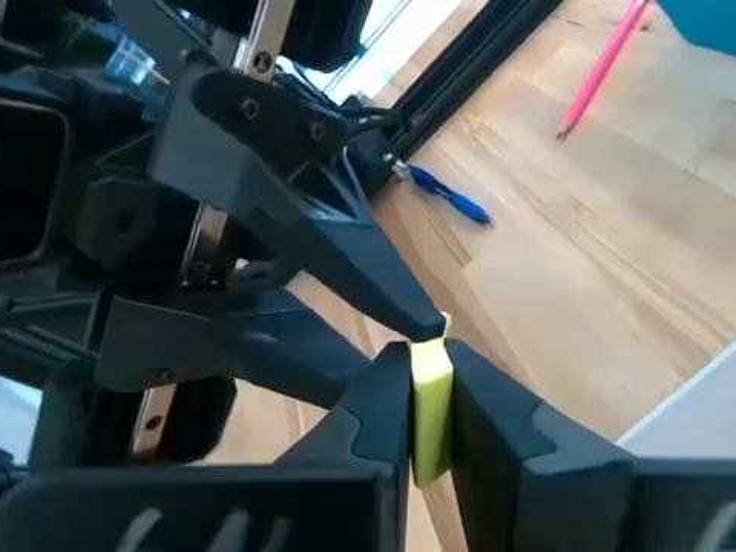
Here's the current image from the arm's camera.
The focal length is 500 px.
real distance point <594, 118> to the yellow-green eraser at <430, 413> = 30.6cm
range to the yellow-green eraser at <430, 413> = 8.7cm
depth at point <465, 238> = 36.2cm
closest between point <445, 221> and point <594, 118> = Point <594, 118>
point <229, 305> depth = 14.2cm
